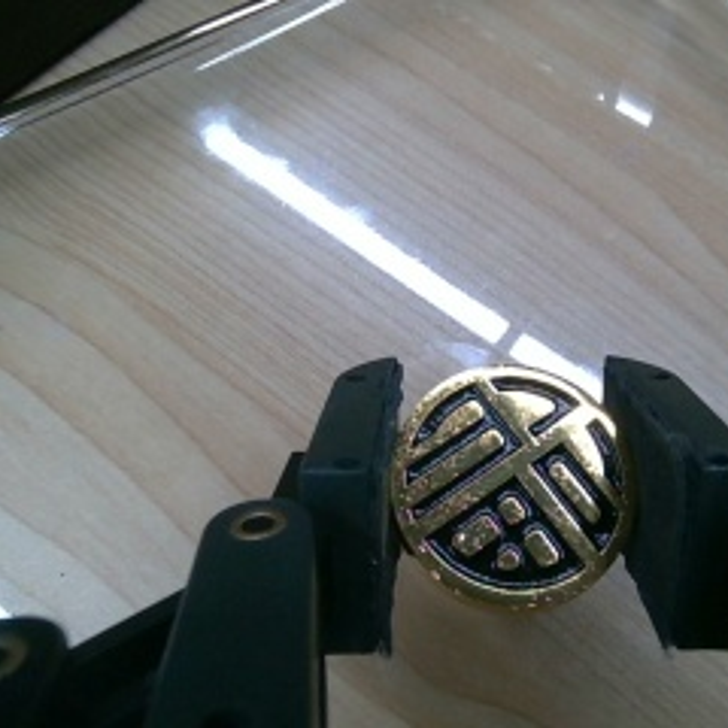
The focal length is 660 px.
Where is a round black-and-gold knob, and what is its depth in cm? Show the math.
Pixel: (511, 483)
Edges: (511, 368), (511, 605)
Size in pixels = 605 - 368 = 237 px
Physical size ~ 3.1 cm
Distance = focal length * physical size / size in pixels = 660 * 3.1 / 237 = 8.6 cm
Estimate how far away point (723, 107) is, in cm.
16.7
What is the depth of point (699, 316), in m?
0.14
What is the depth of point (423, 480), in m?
0.09
